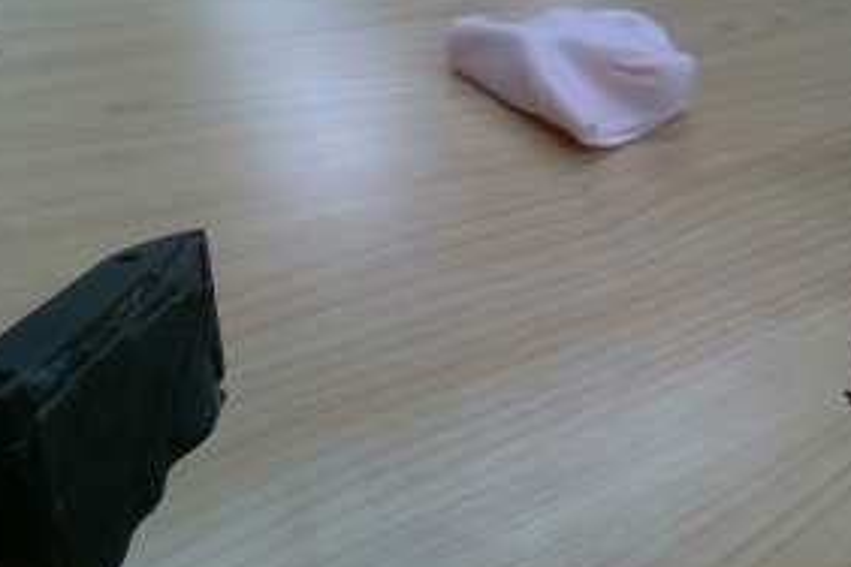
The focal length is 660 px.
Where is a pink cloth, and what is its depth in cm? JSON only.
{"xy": [586, 67], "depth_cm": 25.4}
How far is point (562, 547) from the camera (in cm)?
14.4
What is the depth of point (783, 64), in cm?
32.5
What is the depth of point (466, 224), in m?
0.214
